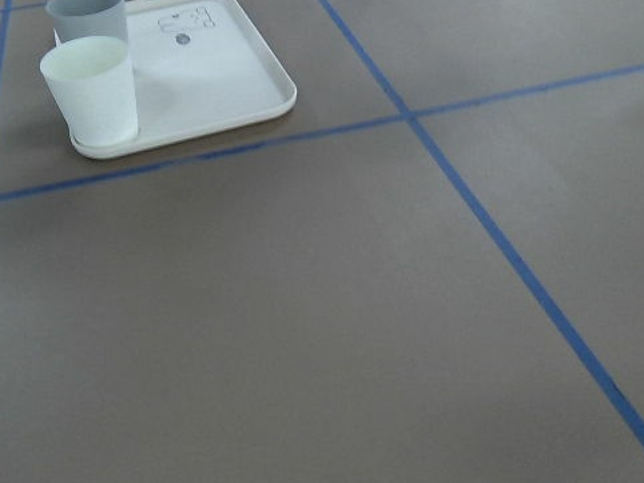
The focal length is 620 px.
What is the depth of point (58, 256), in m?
0.479
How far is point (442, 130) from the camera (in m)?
0.563
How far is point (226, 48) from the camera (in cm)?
70.1
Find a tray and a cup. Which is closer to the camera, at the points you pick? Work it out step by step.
Tray: pixel (209, 76), depth ≈ 66.0 cm
Cup: pixel (87, 71), depth ≈ 56.0 cm
Comparison: 56.0 < 66.0
Answer: cup
